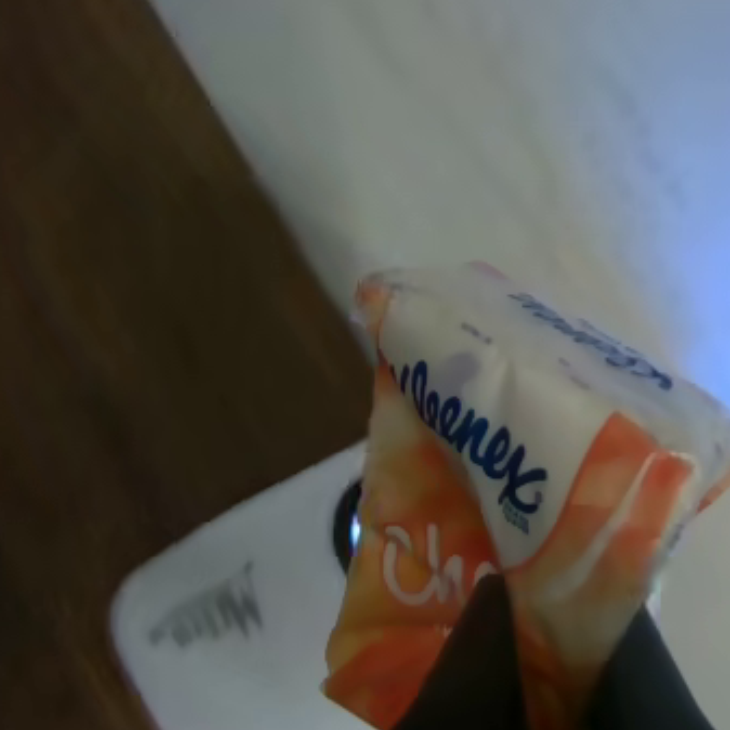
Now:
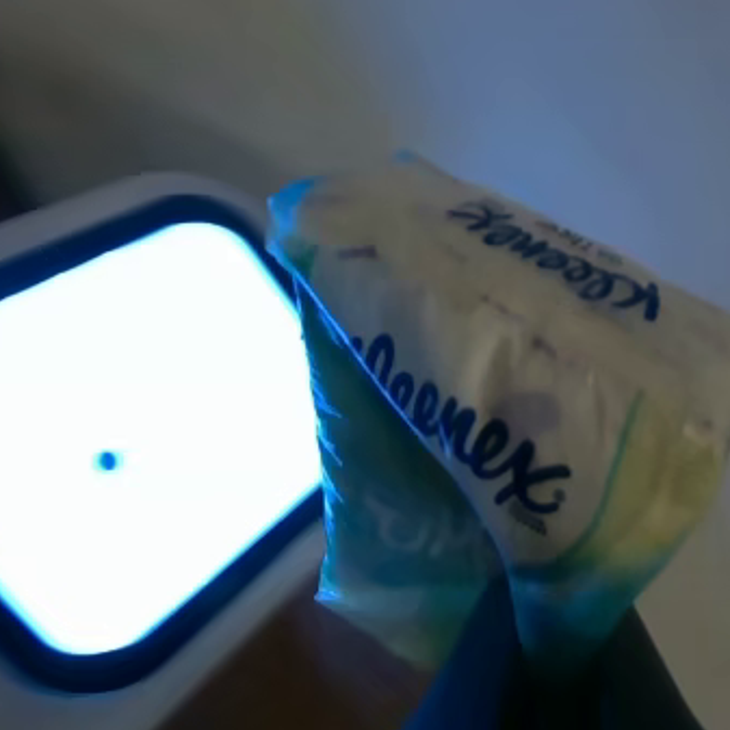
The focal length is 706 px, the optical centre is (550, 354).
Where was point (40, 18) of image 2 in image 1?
[360, 234]
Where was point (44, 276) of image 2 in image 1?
hidden
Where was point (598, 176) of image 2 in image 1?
out of view
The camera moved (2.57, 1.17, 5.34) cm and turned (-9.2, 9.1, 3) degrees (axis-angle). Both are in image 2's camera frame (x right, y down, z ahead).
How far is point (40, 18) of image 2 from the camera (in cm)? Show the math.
Match in image 1: (360, 234)
Lens distortion: too large to triangulate
Depth ≈ 20.4 cm
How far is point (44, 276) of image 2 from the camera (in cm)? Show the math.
Match in image 1: hidden, so can't triangulate
Depth ≈ 13.2 cm
